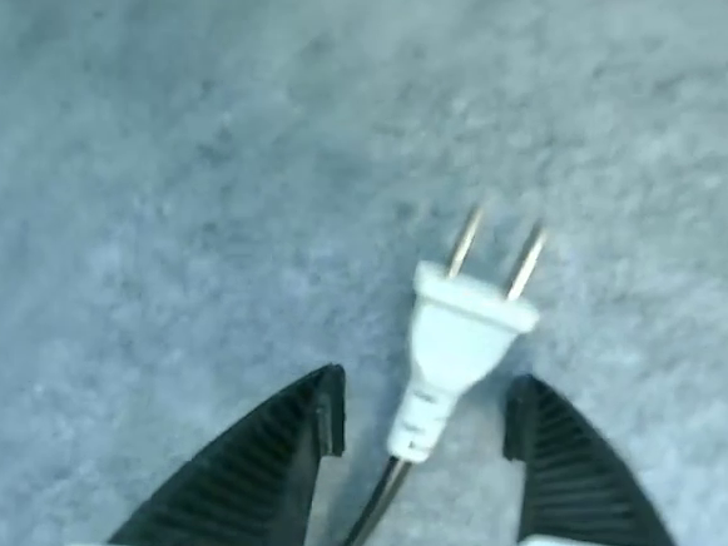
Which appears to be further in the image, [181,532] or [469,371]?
[469,371]

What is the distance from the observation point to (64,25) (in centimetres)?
10.7

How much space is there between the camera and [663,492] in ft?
0.376

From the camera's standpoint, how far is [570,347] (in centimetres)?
11.1

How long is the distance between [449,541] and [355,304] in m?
0.056

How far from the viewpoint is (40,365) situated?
12.0 cm

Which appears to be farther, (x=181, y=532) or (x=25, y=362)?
(x=25, y=362)

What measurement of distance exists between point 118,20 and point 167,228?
3.8 centimetres

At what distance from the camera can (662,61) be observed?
100mm

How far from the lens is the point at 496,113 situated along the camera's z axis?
0.104 metres

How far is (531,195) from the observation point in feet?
0.348

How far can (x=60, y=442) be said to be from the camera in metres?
0.123

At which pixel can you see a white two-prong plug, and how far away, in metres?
(462, 332), 0.108 metres

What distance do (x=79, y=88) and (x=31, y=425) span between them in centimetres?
7.1

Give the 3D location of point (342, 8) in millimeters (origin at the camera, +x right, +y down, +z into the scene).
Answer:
(-4, -47, 102)

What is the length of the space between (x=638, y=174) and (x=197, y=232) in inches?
3.33

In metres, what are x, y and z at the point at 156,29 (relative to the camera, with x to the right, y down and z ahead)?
(-0.038, -0.044, 0.106)
